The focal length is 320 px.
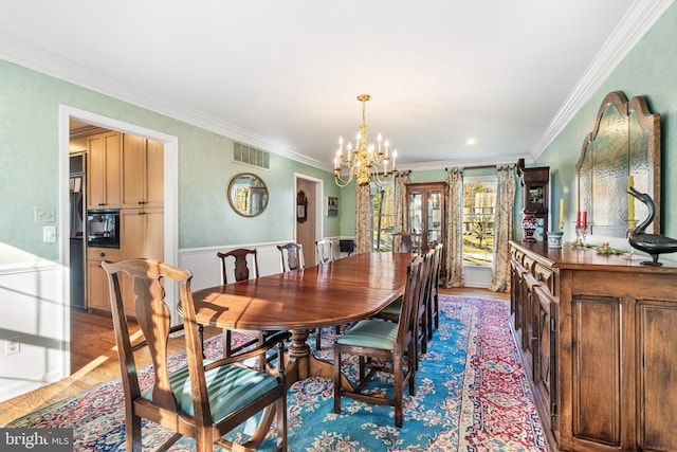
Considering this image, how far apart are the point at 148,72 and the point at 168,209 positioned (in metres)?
1.37

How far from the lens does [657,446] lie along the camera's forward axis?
140cm

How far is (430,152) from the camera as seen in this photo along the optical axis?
18.1ft

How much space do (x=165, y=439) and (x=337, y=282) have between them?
1379 mm

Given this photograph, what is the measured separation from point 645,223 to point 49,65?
3931 mm

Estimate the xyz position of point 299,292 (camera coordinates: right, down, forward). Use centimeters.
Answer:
(-25, 43, 204)

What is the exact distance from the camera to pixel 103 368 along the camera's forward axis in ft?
8.74

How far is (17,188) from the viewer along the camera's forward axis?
2.27m

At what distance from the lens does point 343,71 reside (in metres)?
2.58

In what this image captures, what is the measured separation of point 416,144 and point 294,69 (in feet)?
9.33

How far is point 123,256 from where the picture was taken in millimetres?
4074

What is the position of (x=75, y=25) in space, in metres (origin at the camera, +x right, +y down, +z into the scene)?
(-1.70, -1.29, 2.05)

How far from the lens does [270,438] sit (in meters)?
1.74

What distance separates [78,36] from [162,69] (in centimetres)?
55

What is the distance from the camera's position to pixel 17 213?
2.28 meters

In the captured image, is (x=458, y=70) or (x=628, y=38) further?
(x=458, y=70)

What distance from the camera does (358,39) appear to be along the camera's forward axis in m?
2.14

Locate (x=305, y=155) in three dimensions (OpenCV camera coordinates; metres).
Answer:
(-0.60, -1.28, 5.71)

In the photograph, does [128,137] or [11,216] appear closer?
[11,216]

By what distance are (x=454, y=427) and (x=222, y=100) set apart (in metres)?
3.39

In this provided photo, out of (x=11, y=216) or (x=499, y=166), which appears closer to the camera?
(x=11, y=216)

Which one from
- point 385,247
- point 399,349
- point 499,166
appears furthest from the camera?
point 385,247

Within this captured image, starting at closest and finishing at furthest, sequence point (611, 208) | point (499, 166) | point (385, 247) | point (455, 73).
1. point (611, 208)
2. point (455, 73)
3. point (499, 166)
4. point (385, 247)
